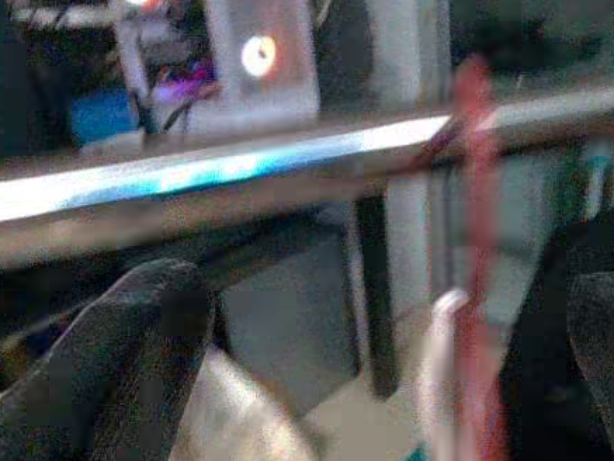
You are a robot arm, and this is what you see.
Operator: How far is pixel (148, 301) from me, looking through this camera (cm)?
Robot: The depth is 8.2 centimeters.
Operator: How far does pixel (108, 422) sit from pixel (219, 113) (cm)?
Robot: About 90.7 centimeters, straight-line.
Operator: What depth does the camera see pixel (113, 305) at (cm)?
Robot: 8.1 centimeters from the camera.
Operator: the depth at pixel (173, 328) (cm)?
Robot: 8.5 centimeters.
Operator: Determine the distance from pixel (613, 434) to pixel (148, 301). Use cm.
Robot: The distance is about 7.5 centimeters.
